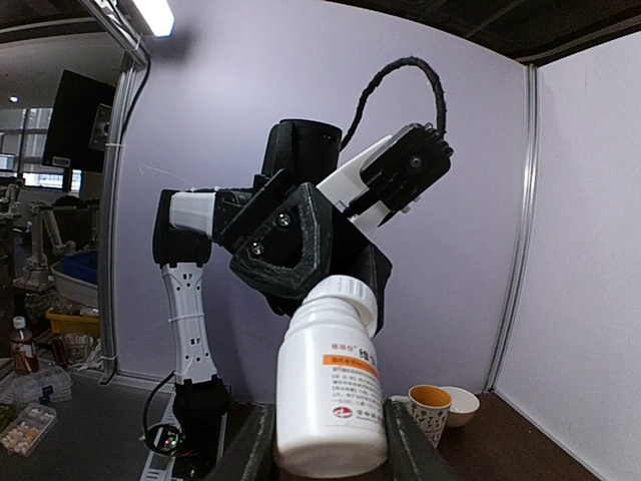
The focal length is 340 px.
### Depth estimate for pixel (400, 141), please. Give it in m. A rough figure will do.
Maybe 0.19 m.

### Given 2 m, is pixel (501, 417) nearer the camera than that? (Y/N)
Y.

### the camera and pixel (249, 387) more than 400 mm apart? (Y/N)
Y.

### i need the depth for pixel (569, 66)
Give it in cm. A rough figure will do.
I'd estimate 66 cm.

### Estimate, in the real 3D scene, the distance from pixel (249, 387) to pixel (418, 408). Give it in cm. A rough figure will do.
Roughly 39 cm.

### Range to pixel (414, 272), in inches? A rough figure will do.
31 in.

